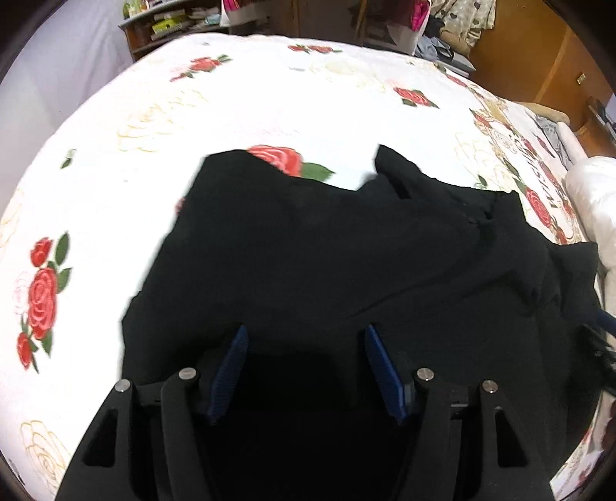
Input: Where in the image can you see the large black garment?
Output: x=346, y=262
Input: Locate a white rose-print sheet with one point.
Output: x=230, y=96
